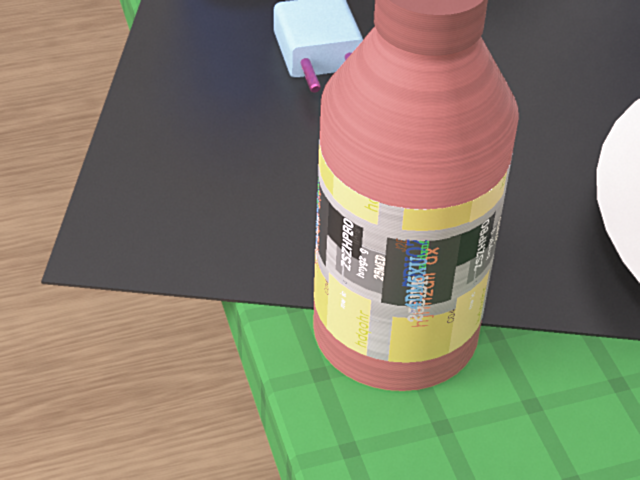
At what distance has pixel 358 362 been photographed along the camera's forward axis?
15.97 inches

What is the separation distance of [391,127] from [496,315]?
119 millimetres

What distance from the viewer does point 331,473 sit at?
38.9 centimetres

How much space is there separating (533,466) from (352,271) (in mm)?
86

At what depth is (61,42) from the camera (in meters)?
2.019

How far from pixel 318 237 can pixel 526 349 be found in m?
0.088

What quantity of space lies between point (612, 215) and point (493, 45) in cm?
12.8

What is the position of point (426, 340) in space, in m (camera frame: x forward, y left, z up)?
(0.393, -0.034, -0.032)

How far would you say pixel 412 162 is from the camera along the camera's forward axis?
340 millimetres

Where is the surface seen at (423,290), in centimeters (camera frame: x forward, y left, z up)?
(37.5, -3.1, -1.5)

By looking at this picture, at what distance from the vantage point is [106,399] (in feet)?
4.978

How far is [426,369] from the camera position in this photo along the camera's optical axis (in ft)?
1.326

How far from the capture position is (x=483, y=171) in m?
0.348

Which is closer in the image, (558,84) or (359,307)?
(359,307)

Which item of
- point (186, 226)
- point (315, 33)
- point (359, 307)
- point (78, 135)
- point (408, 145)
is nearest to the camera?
point (408, 145)

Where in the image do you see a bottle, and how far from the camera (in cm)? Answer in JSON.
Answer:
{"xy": [410, 194], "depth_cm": 34.7}

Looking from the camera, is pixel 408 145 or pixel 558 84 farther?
pixel 558 84

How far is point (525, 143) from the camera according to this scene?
50.0 cm
